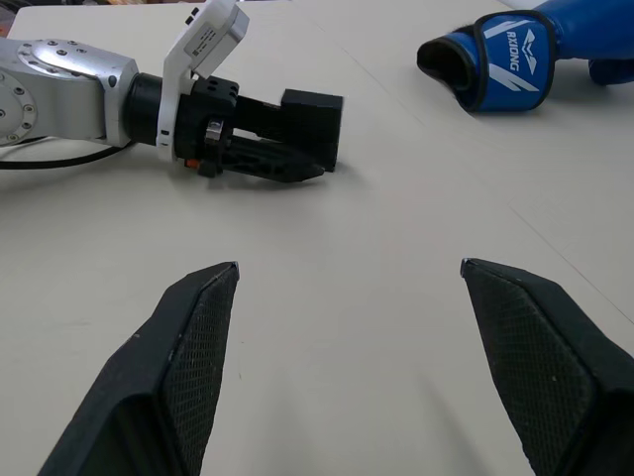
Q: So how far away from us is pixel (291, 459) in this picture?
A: 6.6 in
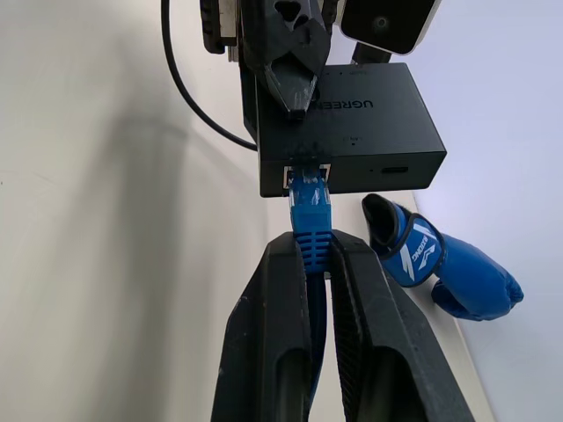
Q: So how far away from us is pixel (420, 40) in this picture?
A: 6.7 in
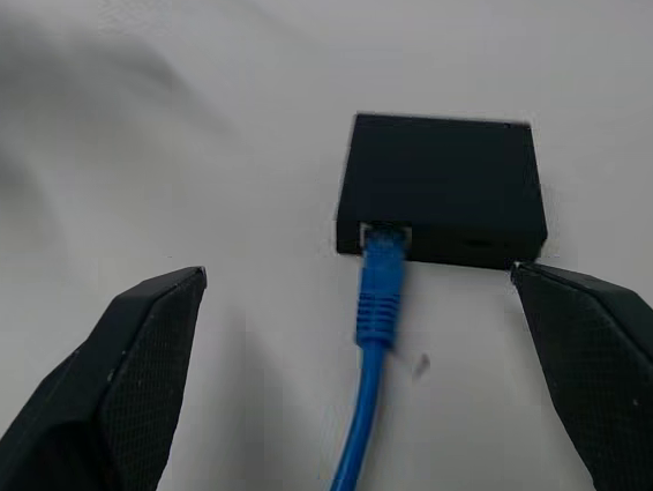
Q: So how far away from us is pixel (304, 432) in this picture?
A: 4.7 in
